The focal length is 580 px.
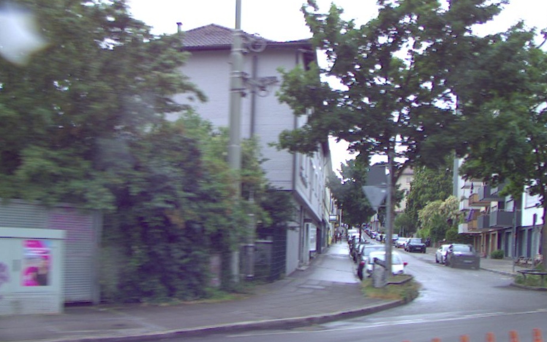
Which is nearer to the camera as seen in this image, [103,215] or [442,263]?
[103,215]

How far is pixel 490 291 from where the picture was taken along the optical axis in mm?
20708

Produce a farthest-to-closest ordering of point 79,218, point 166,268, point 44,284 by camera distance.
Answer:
point 166,268
point 79,218
point 44,284

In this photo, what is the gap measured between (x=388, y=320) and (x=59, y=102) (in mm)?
10098

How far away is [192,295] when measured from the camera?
1367cm

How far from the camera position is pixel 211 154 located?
15008 millimetres

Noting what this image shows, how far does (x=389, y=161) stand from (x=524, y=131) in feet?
23.7

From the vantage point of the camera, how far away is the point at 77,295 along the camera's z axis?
1187 cm

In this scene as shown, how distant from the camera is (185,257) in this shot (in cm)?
1357

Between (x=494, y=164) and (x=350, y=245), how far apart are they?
3673 centimetres

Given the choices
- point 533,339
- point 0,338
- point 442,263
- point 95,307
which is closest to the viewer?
point 0,338

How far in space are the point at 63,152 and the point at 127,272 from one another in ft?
9.69

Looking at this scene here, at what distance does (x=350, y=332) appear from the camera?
1023 centimetres

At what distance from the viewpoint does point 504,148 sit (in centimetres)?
2484

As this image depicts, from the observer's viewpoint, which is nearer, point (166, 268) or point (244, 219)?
point (166, 268)

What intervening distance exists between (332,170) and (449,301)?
153 ft

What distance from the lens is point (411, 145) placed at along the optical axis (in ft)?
67.4

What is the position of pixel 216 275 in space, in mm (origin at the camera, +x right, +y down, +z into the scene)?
(-1578, 2742, 15789)

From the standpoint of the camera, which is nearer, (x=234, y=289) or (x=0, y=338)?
(x=0, y=338)

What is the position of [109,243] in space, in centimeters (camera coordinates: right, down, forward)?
(-359, 150, 1241)

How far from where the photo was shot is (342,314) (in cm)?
1325

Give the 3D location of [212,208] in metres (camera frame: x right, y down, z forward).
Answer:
(-1.53, 0.88, 14.52)

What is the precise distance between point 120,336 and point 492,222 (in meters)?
55.8
